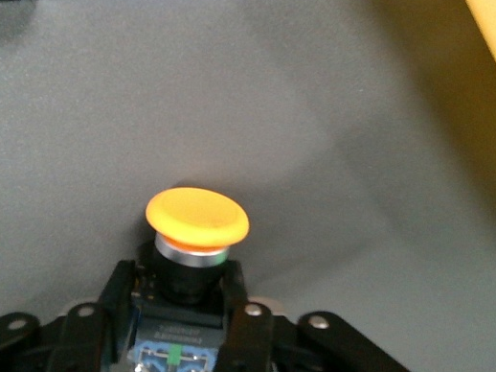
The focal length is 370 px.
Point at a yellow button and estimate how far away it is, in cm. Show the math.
Pixel: (197, 217)
Edge pixels: (145, 211), (248, 224)
Apparent size = √((248 - 145)² + (224 - 211)²) = 104 px
Real size ≈ 3.9 cm
Depth = focal length · real size / apparent size = 370 · 3.9 / 104 = 13.9 cm
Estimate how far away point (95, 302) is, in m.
0.124
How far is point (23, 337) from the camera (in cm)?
10.4
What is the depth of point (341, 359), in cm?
9.2
